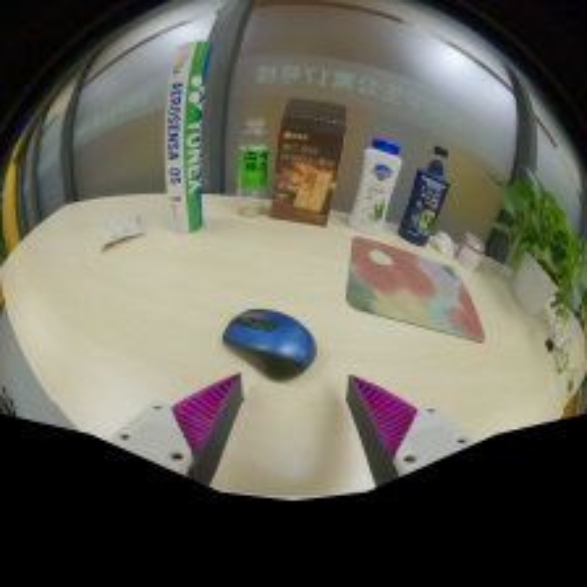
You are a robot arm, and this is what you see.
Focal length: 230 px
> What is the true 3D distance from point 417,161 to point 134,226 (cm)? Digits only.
71.9
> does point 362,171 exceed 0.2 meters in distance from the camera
yes
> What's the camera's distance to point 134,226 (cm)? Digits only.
36.7
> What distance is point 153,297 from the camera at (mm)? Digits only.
262
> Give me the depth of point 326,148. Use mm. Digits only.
348
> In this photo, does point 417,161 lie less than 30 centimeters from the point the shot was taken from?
no
